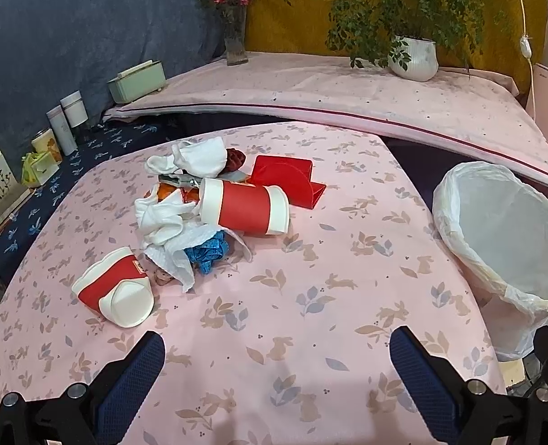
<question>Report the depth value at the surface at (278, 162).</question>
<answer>0.343 meters</answer>
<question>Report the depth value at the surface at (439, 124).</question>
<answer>0.427 meters</answer>
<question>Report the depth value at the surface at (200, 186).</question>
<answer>0.277 meters</answer>
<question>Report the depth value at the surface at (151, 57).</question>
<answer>0.946 meters</answer>
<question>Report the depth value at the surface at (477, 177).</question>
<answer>0.341 meters</answer>
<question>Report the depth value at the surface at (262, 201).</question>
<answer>0.280 meters</answer>
